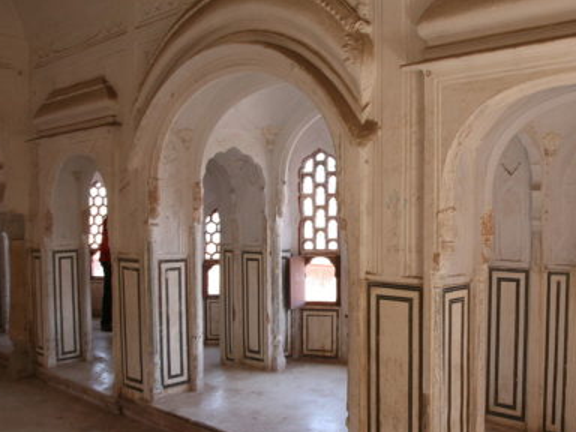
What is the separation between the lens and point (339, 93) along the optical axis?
438 cm

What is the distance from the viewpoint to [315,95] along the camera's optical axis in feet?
15.0

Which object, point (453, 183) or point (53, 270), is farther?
point (53, 270)

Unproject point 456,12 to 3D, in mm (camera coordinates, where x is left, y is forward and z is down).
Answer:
(-958, 3641, -1150)

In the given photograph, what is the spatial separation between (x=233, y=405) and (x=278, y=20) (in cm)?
357

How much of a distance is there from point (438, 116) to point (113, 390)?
15.9 feet

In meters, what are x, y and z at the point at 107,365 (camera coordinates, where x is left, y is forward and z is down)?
(2.27, 8.34, 1.89)

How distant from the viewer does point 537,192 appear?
17.1 feet

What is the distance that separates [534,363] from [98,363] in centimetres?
553

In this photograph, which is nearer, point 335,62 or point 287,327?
point 335,62

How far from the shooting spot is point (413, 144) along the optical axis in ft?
13.3

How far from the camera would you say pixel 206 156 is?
22.4ft

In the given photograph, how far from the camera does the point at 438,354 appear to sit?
3.96m

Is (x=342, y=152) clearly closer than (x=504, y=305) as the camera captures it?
Yes

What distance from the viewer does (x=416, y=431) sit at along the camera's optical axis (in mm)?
4024

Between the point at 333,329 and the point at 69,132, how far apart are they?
12.6 ft

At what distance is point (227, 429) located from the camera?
5553 mm

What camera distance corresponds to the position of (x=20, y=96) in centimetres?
844

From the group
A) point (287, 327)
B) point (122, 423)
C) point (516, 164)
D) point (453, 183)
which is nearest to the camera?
point (453, 183)

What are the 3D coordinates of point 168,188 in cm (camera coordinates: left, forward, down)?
(117, 662, -27)

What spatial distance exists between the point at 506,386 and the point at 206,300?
4.92 meters

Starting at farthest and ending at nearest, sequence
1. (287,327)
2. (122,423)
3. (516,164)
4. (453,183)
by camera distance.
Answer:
(287,327) > (122,423) > (516,164) > (453,183)

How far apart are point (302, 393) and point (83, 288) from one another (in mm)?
3556
